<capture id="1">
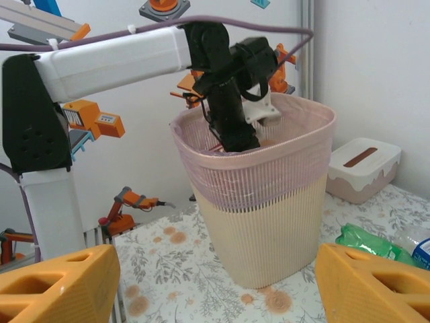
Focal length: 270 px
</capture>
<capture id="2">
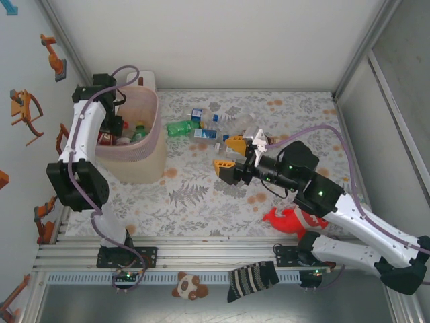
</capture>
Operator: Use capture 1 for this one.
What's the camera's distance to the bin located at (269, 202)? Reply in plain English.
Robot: The bin located at (269, 202) sits about 38.5 cm away.
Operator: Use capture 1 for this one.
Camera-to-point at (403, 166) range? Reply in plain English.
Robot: Roughly 70.3 cm.
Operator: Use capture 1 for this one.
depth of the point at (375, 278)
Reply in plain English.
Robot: The depth is 6.7 cm.
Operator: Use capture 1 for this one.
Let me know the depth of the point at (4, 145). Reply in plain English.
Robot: It's about 28.0 cm away.
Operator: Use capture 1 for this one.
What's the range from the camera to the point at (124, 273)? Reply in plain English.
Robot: Maybe 58.7 cm.
